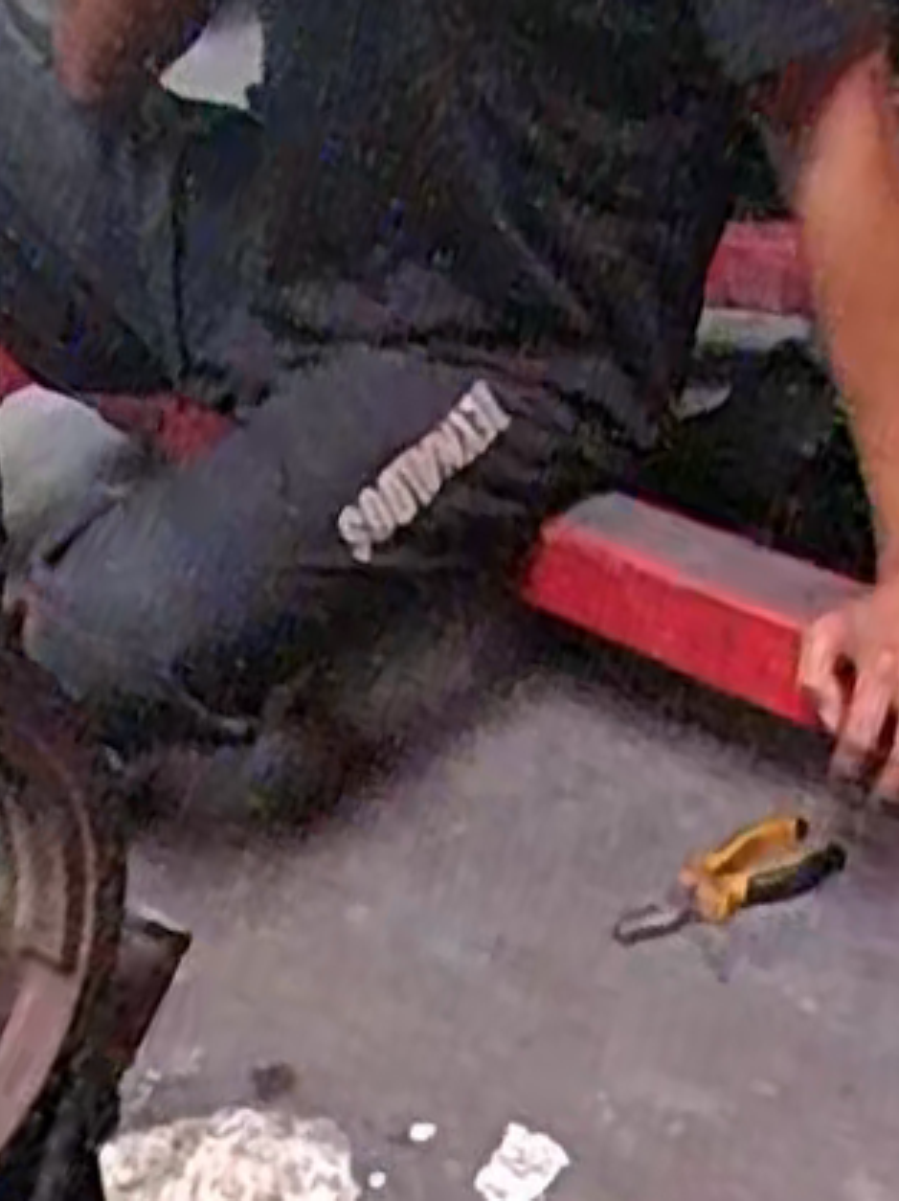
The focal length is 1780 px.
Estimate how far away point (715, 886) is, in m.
1.10
